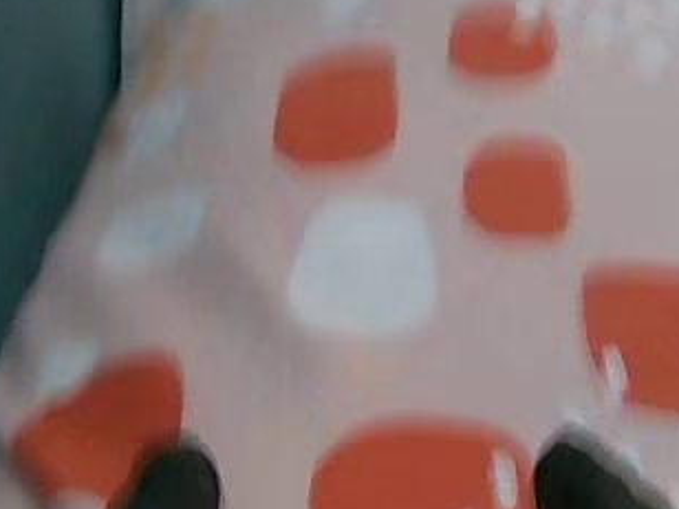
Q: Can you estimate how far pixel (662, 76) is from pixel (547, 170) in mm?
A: 68
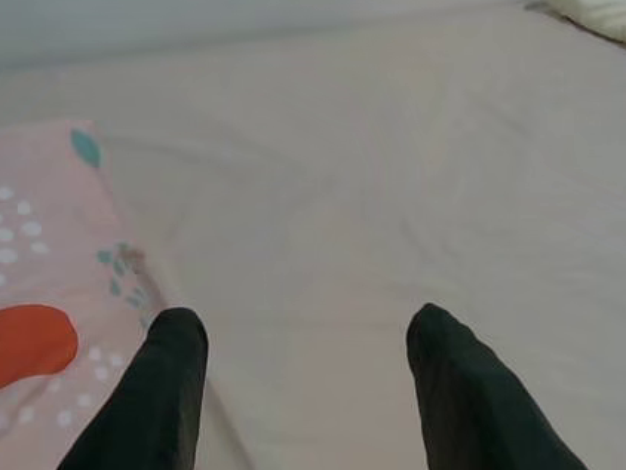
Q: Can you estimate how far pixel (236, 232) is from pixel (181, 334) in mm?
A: 511
